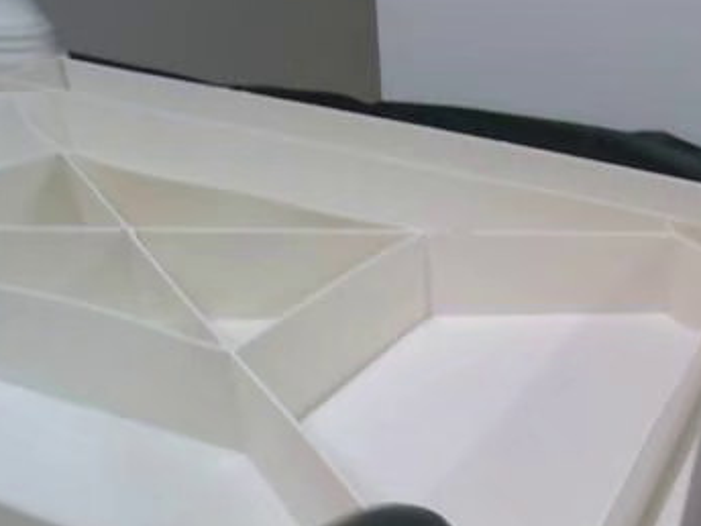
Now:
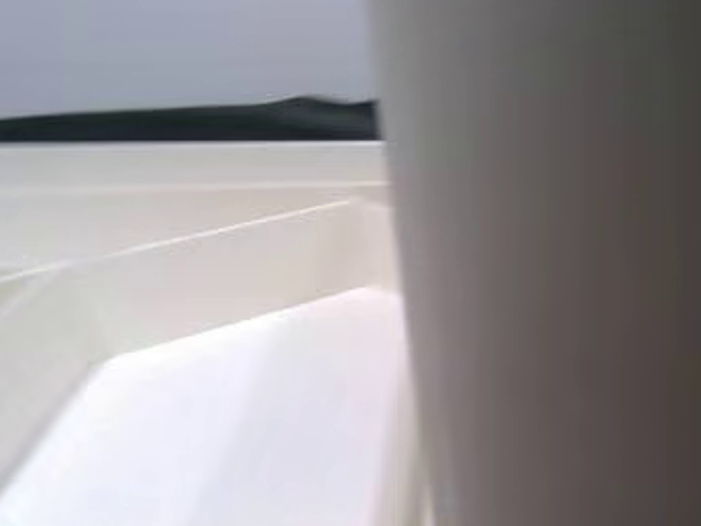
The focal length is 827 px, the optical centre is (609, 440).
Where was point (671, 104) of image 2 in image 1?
out of view
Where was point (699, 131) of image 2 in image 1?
out of view
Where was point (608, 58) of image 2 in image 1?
out of view
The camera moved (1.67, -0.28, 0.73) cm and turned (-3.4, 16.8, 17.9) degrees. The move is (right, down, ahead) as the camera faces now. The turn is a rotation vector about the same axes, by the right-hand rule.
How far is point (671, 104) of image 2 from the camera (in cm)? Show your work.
Match in image 1: out of view, so can't triangulate
Estimated depth ≈ 4.1 cm
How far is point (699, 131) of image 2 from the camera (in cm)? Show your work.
Match in image 1: out of view, so can't triangulate
Estimated depth ≈ 4.1 cm
